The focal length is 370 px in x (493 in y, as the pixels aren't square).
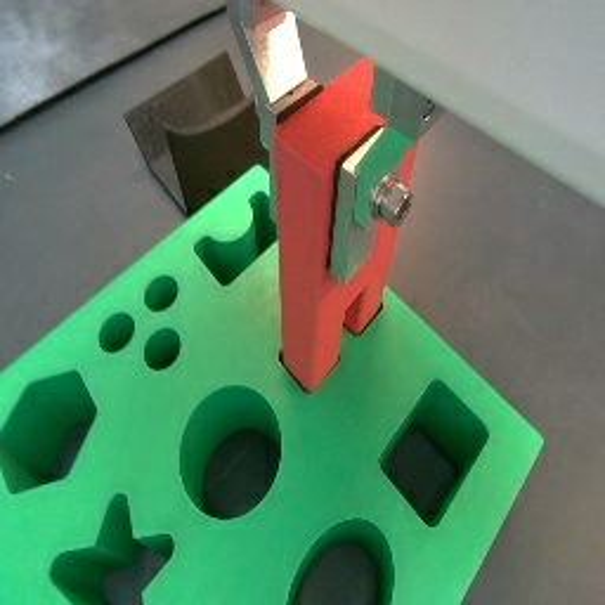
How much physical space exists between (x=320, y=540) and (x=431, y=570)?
0.050 m

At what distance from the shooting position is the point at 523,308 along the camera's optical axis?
278 millimetres

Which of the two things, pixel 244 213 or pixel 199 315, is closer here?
pixel 199 315

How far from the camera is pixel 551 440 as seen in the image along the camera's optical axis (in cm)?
23.5

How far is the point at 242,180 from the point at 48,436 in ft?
0.591

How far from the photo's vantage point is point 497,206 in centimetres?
32.4

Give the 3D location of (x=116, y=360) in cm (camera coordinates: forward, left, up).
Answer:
(21.3, 10.3, -2.4)

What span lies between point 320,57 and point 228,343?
33.0cm

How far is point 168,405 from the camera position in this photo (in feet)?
0.656

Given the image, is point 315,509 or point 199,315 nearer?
point 315,509

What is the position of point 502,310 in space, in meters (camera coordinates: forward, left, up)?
(0.278, -0.156, -0.003)

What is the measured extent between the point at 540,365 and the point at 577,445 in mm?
44

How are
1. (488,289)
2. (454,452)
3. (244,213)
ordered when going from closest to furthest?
(454,452) → (244,213) → (488,289)

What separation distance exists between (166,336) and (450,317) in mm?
201

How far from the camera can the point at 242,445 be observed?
0.776 ft

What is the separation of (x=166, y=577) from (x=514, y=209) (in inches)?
13.12

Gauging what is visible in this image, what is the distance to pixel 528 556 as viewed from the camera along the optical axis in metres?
0.207

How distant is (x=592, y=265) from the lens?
293 millimetres

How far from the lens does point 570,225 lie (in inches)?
12.28

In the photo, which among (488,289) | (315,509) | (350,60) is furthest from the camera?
(350,60)

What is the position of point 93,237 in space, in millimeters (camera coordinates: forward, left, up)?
(322, 177, 45)

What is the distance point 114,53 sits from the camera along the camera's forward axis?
0.433 meters

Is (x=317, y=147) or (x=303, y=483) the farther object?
(x=303, y=483)
